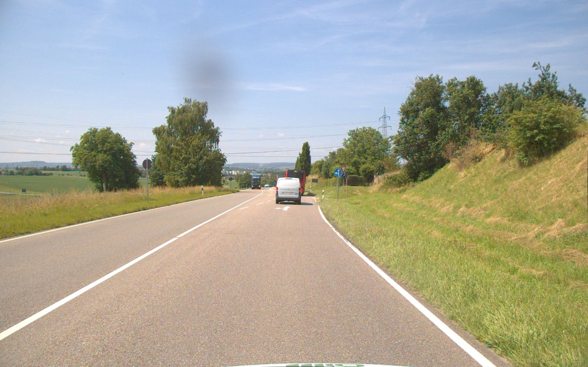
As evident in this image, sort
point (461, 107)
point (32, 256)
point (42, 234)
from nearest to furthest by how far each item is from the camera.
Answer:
point (32, 256)
point (42, 234)
point (461, 107)

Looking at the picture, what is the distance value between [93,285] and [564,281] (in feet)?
24.9

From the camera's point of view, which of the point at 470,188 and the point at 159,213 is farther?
the point at 159,213

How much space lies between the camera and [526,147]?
18.5m

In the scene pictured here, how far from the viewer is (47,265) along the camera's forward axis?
28.6 feet

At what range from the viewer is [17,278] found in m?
7.69

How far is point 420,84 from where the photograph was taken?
172 feet

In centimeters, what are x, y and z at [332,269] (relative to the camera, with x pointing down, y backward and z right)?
(152, -885, 61)

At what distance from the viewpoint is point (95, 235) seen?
44.2 ft

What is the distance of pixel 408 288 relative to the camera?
7.29m

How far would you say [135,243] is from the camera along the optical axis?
12.1m

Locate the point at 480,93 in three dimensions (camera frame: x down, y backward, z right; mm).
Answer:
(-8226, -48743, 17863)

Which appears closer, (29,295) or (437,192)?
(29,295)

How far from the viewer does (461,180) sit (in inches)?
911

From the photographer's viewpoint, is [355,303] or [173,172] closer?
[355,303]

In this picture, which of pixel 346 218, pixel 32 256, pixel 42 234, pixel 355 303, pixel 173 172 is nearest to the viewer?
pixel 355 303

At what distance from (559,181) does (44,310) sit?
13772 millimetres

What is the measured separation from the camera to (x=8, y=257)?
959cm

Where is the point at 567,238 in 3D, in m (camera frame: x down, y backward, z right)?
(1.19, -10.72, 5.83)

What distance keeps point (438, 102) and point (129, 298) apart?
4831 centimetres

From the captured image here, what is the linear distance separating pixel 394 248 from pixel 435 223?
8.26 metres

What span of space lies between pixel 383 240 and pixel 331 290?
488 centimetres

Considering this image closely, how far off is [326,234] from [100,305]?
9.37 meters
